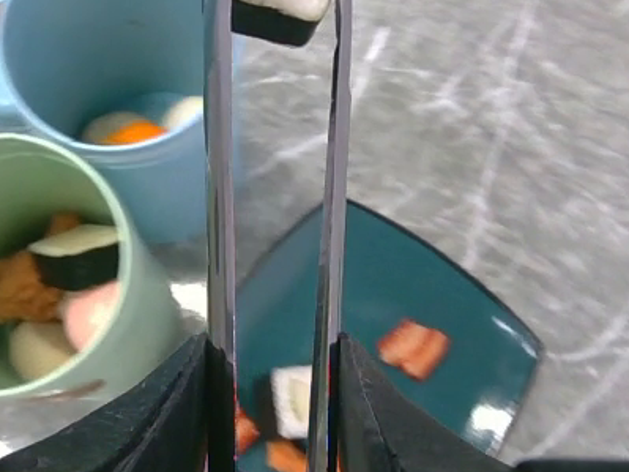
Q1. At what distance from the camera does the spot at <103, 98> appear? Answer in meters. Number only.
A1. 0.377

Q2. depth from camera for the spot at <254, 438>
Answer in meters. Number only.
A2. 0.353

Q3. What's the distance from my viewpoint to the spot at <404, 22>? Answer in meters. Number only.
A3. 0.468

